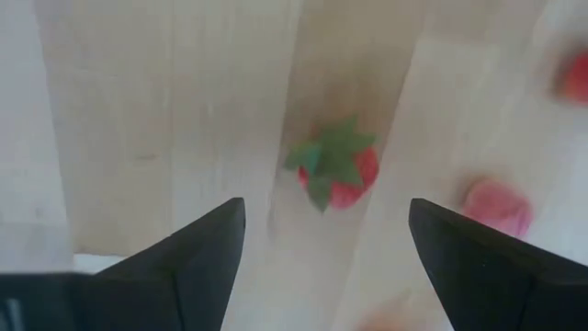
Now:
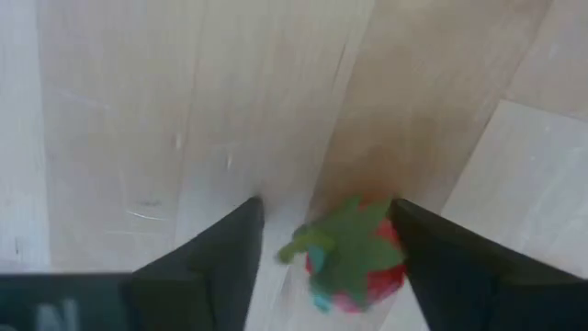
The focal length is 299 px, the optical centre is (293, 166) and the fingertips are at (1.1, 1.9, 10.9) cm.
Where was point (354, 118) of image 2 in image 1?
[307, 64]
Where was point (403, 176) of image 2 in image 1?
[353, 106]
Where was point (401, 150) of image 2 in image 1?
[348, 86]
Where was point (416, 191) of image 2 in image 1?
[366, 119]
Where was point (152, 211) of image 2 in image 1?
[149, 164]
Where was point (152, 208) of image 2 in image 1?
[148, 161]
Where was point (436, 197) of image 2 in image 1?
[382, 124]
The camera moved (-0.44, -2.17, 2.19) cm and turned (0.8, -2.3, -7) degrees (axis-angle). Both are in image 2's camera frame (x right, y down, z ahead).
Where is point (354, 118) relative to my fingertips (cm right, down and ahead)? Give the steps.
Match in image 1: (307, 64)
Lens distortion: small
Corrected for the turn = (307, 64) rotated by (-0.8, 2.3, 7) degrees = (331, 71)
Shift in y = 71 - 118 = -47 px
Pixels from centre = 71 - 166 = -95 px
Depth = (focal length × move down - pixels from centre × move ahead) / shift = (299 × (-2.17) - (-95) × 2.19) / (-47) = (-648.83 - (-208.05)) / (-47) = -440.78 / (-47) = 9.4 cm
Right of the camera = (x - centre x) × depth / focal length = (354 - 293) × 9.4 / 299 = 1.9 cm
Down from the camera = (y - centre y) × depth / focal length = (118 - 166) × 9.4 / 299 = -1.5 cm
From the fingertips = (right, down, depth) - fingertips = (1.9, -1.5, 9.4) - (1.1, 1.9, 10.9) = (0.8, -3.4, -1.5) cm
If I closed now, would that point be between the fingertips? no
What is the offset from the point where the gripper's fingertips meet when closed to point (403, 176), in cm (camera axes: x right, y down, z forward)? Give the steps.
Match in image 1: (353, 106)
Lens distortion: small
Corrected for the turn = (353, 106) rotated by (-0.8, 2.3, 7) degrees = (372, 118)
Shift in y = 118 - 176 = -58 px
Pixels from centre = 118 - 166 = -48 px
Depth = (focal length × move down - pixels from centre × move ahead) / shift = (299 × (-2.17) - (-48) × 2.19) / (-58) = (-648.83 - (-105.12)) / (-58) = -543.71 / (-58) = 9.4 cm
Right of the camera = (x - centre x) × depth / focal length = (403 - 293) × 9.4 / 299 = 3.5 cm
Down from the camera = (y - centre y) × depth / focal length = (176 - 166) × 9.4 / 299 = 0.3 cm
From the fingertips = (right, down, depth) - fingertips = (3.5, 0.3, 9.4) - (1.1, 1.9, 10.9) = (2.4, -1.6, -1.5) cm
If I closed now, would that point be between the fingertips? no
